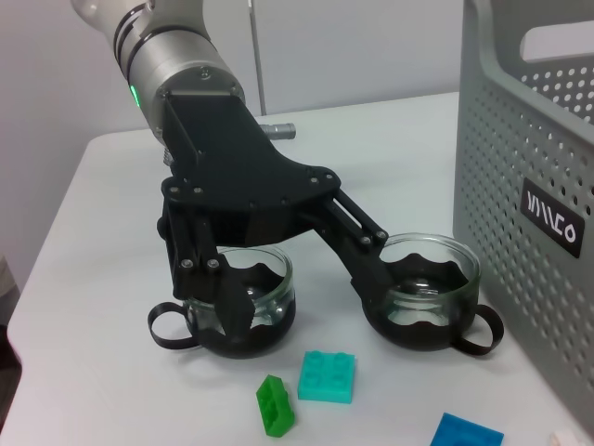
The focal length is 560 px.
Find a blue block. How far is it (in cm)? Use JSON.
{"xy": [327, 372], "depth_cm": 34.3}
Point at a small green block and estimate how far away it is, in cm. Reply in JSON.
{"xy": [275, 409], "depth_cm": 32.0}
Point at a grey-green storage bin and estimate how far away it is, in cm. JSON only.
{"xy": [524, 127], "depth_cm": 30.9}
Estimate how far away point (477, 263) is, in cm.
36.7
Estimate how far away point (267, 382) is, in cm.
33.3
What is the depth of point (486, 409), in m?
0.322
